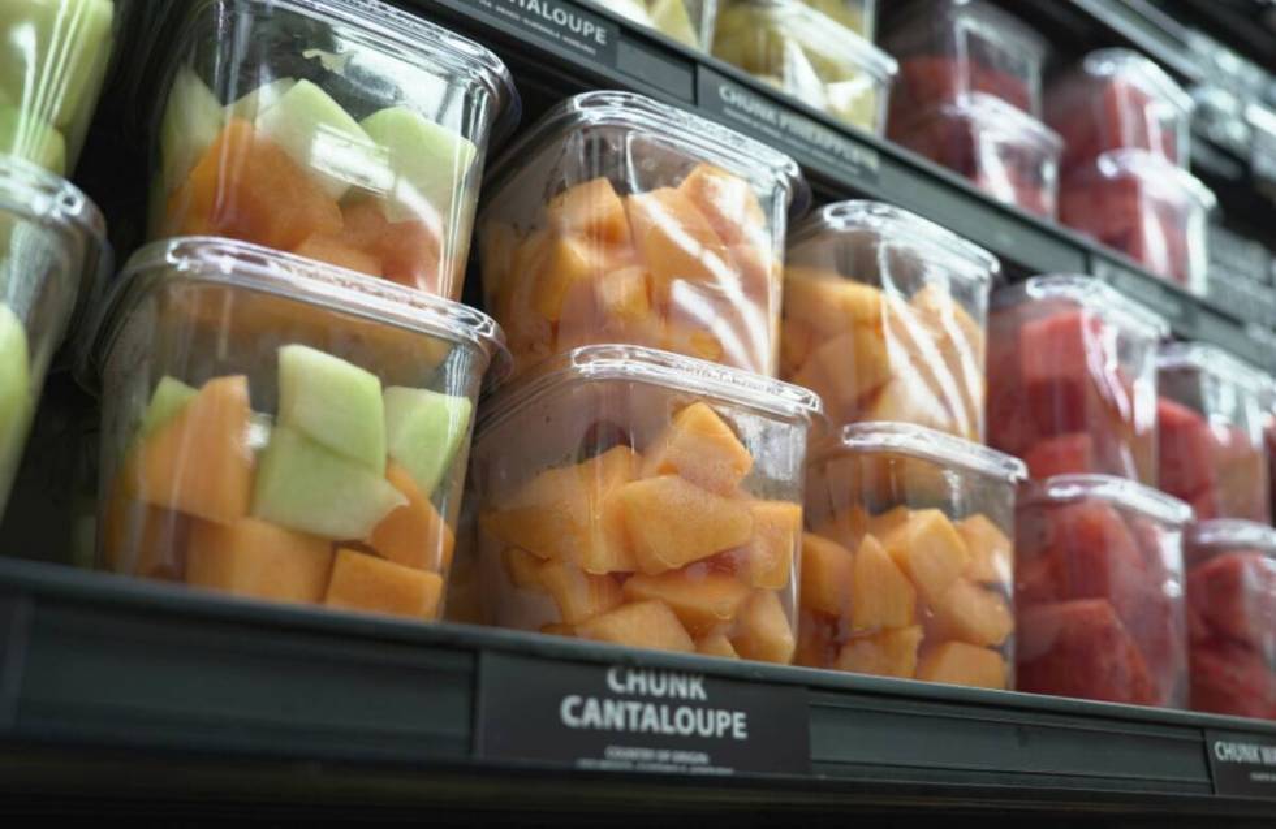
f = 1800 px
### depth from camera for the clear plastic container at (284,426)
55.7 cm.

### Is the surface at (163,510) more than 75 cm from where the picture was taken? Yes or no?
No.

### Please give distance of the shelf label at (637,720) from the cantaloupe chunk at (202,456).
15.5 cm.

### Give me the range from the camera to the container lid at (292,288).
57.7 cm.

